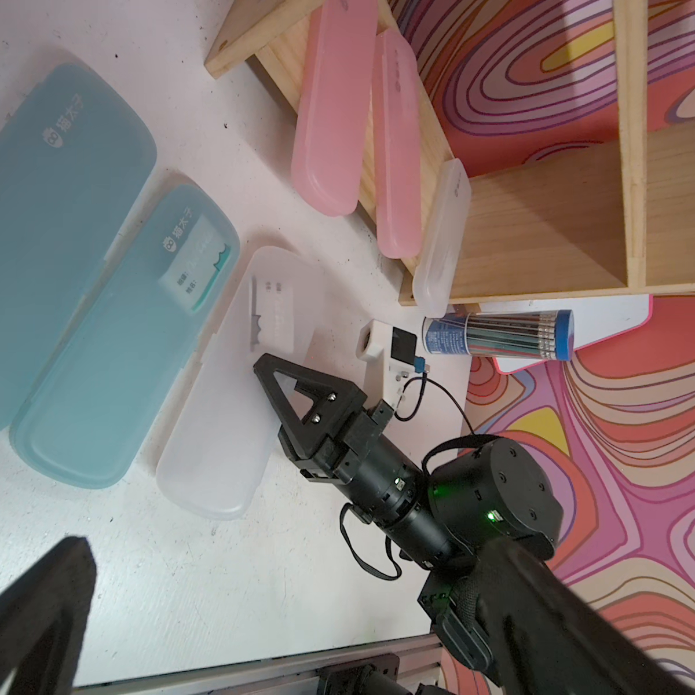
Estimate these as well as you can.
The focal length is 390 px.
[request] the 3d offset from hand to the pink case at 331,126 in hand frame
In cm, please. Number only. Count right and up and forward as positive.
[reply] [2.9, 9.1, 30.5]
